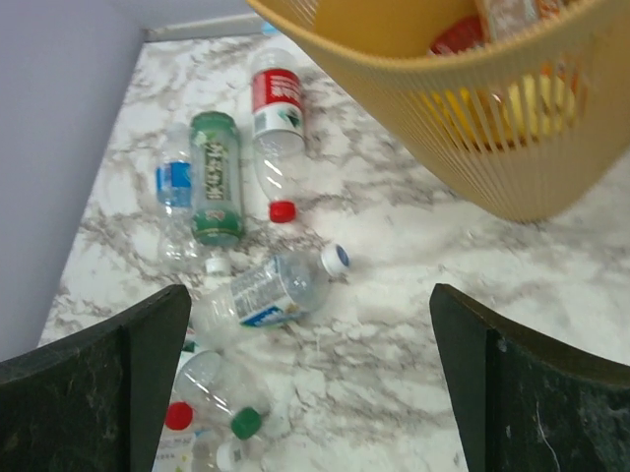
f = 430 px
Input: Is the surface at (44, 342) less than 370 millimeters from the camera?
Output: No
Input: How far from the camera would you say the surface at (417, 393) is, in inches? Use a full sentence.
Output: From where the picture was taken, the surface at (417, 393) is about 16.2 inches away.
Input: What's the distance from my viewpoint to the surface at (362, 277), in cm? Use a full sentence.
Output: The surface at (362, 277) appears at a camera distance of 47.0 centimeters.
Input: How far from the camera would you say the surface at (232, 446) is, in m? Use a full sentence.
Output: From where the picture was taken, the surface at (232, 446) is about 0.463 meters away.
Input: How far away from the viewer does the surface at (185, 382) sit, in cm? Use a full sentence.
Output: The distance between the lens and the surface at (185, 382) is 49.0 centimeters.
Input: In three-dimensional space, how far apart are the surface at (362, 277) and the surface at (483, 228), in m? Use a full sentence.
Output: Measured in 3D, the distance from the surface at (362, 277) to the surface at (483, 228) is 0.137 meters.
